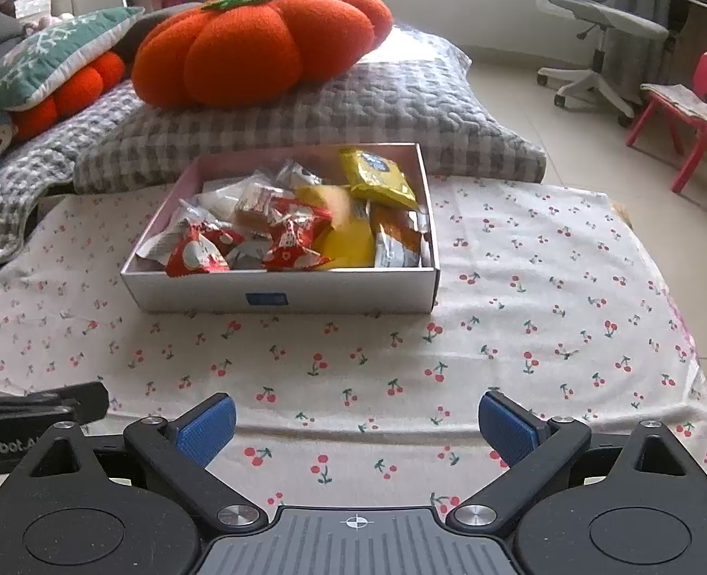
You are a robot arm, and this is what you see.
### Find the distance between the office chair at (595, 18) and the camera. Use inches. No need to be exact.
44 in.

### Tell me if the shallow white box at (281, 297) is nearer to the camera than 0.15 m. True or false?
False.

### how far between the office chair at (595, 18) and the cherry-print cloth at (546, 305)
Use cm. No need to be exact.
158 cm.

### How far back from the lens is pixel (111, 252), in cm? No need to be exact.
39 cm.

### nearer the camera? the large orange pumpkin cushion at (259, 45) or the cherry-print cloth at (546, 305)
The cherry-print cloth.

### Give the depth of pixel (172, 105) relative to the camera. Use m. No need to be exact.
0.46 m.

